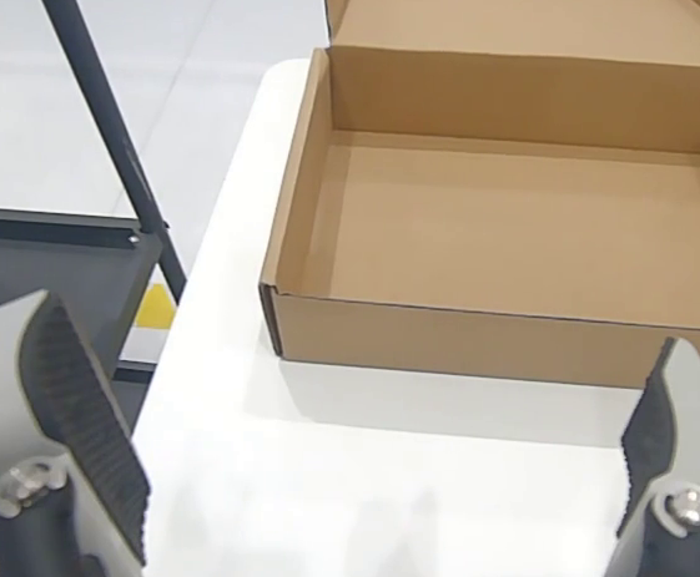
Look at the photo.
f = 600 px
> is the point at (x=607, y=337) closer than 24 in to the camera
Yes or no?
yes
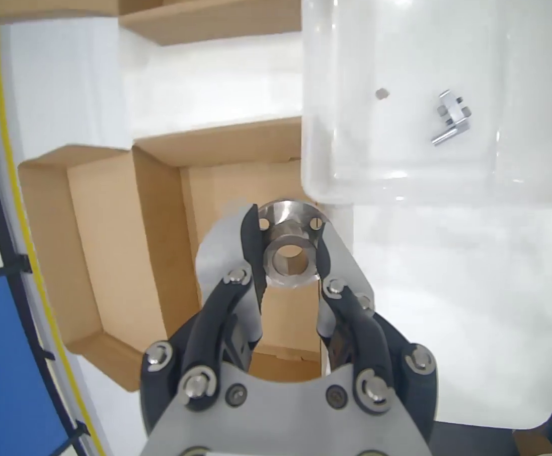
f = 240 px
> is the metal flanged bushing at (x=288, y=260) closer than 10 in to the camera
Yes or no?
yes
